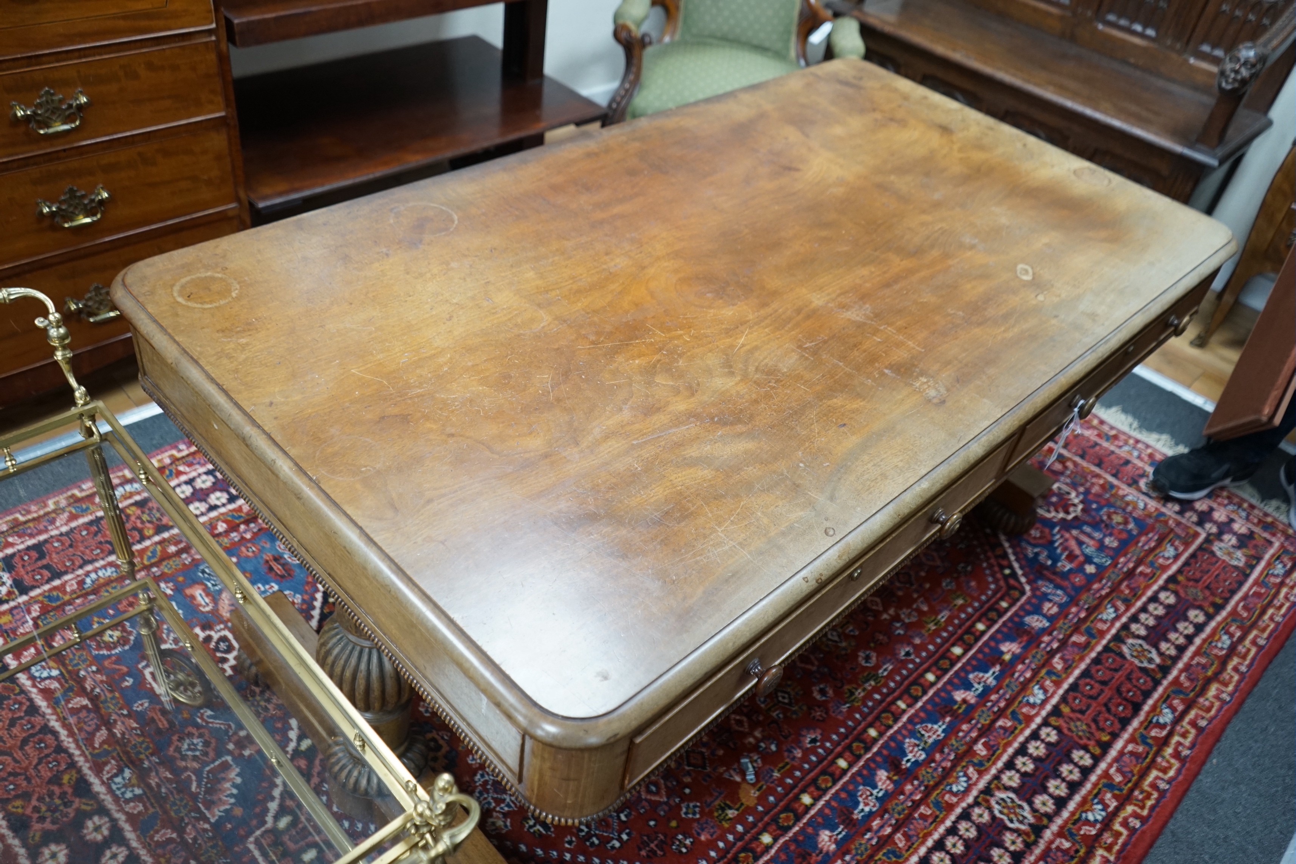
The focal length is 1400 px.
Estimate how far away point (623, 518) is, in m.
1.680
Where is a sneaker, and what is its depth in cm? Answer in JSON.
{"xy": [1199, 473], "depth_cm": 277.9}
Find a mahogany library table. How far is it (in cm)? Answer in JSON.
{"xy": [657, 394], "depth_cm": 184.2}
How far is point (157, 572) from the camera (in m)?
1.838
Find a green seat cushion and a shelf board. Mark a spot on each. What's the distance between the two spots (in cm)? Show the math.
Green seat cushion: pixel (700, 73), depth ≈ 330.1 cm
Shelf board: pixel (387, 117), depth ≈ 295.0 cm
Difference in the image plane ≈ 69.6 cm
Depth difference = 330.1 − 295.0 = 35.1 cm
Straight-line distance = √(difference in the image plane² + depth difference²) = √(69.6² + 35.1²) = 77.9 cm
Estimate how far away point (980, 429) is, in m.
1.856
